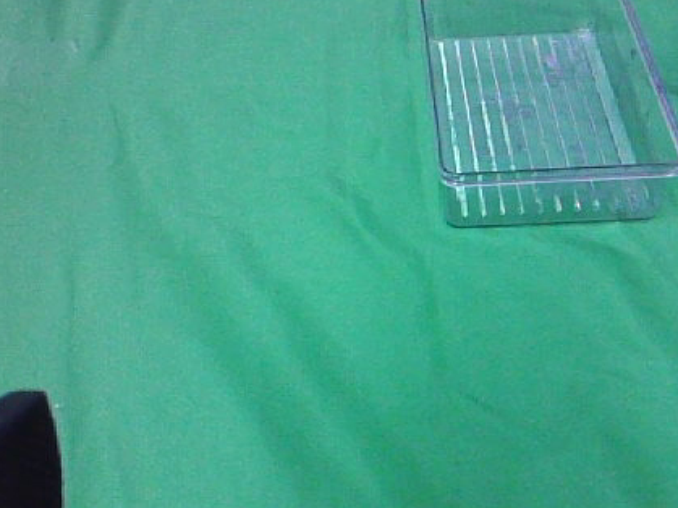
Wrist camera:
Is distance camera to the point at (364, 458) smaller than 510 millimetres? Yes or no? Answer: Yes
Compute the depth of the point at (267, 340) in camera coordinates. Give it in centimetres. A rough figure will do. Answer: 42 centimetres
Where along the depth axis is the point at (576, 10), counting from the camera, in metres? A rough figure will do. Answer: 0.55 metres
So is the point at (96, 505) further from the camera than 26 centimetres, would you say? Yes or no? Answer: Yes
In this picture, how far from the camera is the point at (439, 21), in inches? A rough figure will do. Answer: 22 inches
